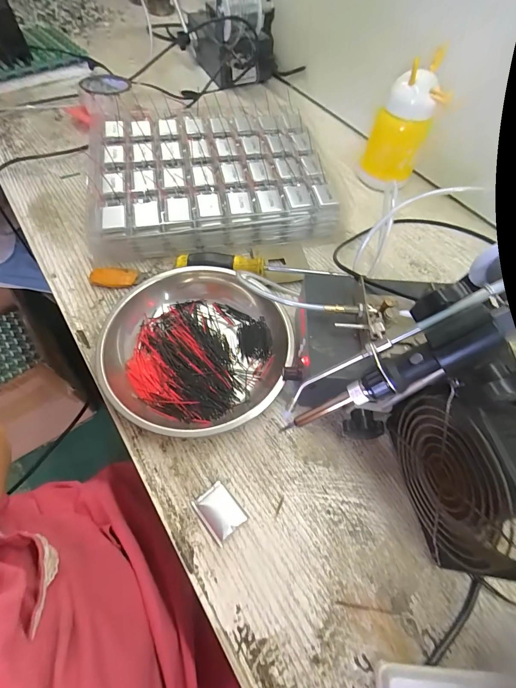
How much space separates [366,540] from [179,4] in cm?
105.1

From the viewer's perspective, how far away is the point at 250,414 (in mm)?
281

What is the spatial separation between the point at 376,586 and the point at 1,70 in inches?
37.26

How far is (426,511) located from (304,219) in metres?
0.336

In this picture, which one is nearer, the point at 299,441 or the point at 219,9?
the point at 299,441

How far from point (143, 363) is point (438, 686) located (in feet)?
1.084

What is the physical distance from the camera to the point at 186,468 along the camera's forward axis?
288 millimetres

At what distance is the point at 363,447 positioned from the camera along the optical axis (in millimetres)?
304

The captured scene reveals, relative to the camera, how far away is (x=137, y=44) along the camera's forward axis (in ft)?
2.490

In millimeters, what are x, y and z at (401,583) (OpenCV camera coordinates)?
(113, 188, 252)

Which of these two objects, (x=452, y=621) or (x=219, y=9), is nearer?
(x=452, y=621)

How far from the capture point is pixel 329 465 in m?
0.294

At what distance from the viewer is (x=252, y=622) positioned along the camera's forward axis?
0.236 metres

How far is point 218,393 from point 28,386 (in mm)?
626

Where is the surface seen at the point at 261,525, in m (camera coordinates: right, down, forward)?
(0.003, 0.152, 0.267)

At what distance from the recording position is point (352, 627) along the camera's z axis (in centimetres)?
23.7

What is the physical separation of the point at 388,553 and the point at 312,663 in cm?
9.4

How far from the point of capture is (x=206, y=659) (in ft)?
0.980

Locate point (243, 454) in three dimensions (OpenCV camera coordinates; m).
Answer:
(-0.014, 0.103, 0.296)

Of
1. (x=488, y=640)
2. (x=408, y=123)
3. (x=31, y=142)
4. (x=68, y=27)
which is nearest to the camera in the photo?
(x=488, y=640)

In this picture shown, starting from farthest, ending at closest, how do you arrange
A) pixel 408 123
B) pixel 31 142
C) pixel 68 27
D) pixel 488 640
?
pixel 68 27 → pixel 31 142 → pixel 408 123 → pixel 488 640

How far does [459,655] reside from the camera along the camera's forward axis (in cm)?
22.8

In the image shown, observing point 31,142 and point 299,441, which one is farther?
point 31,142
